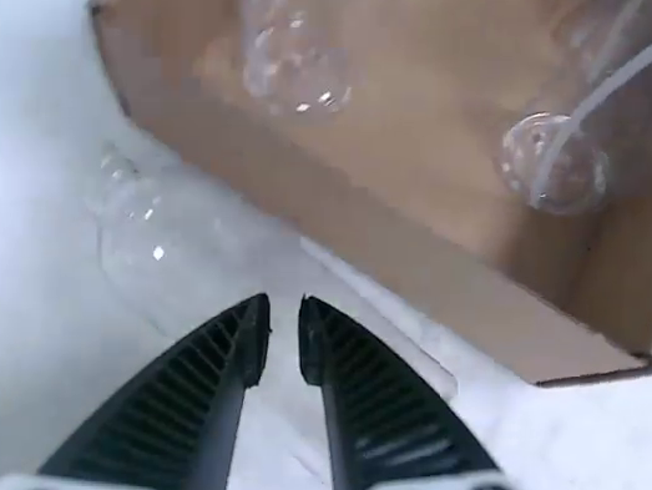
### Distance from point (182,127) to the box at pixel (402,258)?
about 3.3 inches

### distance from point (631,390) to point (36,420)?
about 7.8 inches

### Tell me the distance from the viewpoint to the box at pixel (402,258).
about 6.9 inches

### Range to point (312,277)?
about 7.9 inches

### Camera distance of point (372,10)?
about 9.6 inches

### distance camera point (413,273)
about 7.1 inches

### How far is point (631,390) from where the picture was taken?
about 7.8 inches

